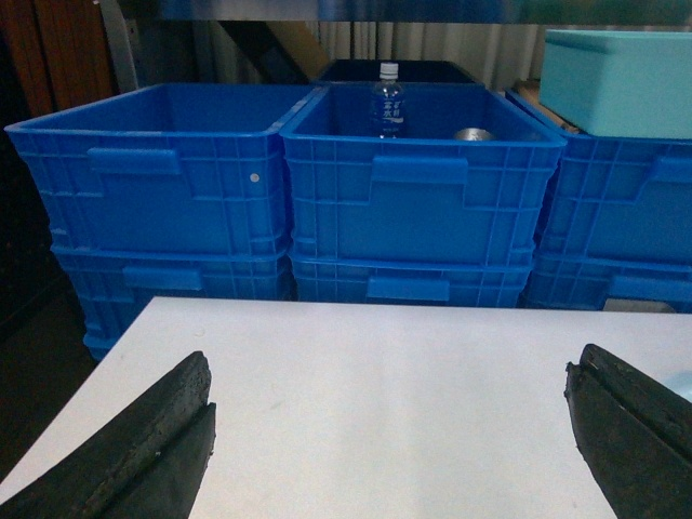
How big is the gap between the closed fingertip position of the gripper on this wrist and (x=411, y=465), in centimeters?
30.2

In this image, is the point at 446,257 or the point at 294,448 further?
the point at 446,257

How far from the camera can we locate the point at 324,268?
564mm

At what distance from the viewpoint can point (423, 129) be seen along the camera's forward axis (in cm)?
86.1

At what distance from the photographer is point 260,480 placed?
351mm

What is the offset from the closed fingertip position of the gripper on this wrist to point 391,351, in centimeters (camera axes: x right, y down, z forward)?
(3.0, 6.7, 38.8)

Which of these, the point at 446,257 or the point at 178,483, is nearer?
the point at 178,483

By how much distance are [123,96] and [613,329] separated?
785 millimetres

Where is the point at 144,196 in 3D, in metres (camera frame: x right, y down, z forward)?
(-0.254, -0.090, 0.518)

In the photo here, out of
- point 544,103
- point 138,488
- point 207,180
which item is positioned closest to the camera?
point 138,488

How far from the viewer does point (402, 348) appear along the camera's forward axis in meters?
0.493

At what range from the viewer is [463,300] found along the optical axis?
575 millimetres

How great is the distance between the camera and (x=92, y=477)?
6.9cm

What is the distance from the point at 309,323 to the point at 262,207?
0.499ft

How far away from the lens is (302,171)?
501mm

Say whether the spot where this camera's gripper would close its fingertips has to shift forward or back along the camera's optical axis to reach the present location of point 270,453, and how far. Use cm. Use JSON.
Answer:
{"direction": "forward", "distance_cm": 27.3}

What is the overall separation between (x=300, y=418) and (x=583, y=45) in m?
0.516

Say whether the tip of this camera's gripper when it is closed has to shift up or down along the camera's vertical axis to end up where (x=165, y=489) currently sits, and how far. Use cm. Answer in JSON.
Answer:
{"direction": "down", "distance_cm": 1.9}

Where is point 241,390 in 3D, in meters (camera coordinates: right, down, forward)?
(-0.116, 0.120, 0.437)

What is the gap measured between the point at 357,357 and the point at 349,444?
0.375 feet

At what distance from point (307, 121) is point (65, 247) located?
1.175 feet

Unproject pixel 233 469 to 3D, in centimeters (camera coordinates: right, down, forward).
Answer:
(-10.3, 16.4, 35.9)

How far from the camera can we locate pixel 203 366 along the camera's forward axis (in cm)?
9.9

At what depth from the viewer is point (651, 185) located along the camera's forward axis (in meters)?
0.517

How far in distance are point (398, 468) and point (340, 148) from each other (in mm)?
326

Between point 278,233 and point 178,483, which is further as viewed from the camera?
point 278,233

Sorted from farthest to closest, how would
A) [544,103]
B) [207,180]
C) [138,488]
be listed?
[544,103], [207,180], [138,488]
